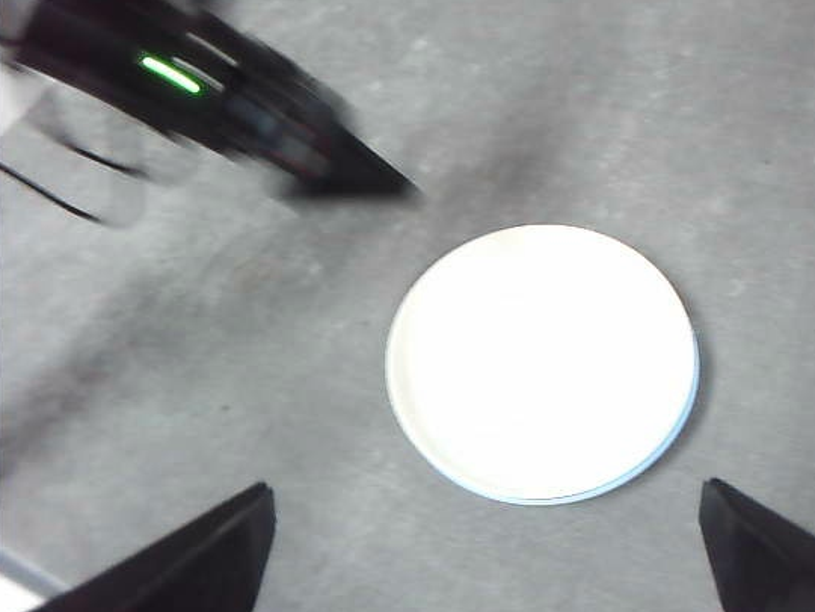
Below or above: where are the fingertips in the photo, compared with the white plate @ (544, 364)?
Below.
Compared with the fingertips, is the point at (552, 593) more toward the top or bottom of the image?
Bottom.
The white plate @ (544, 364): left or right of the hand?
Right.
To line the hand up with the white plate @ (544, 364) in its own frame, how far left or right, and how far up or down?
Right 4.0 cm, down 11.7 cm.
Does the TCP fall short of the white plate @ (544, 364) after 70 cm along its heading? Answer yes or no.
No.
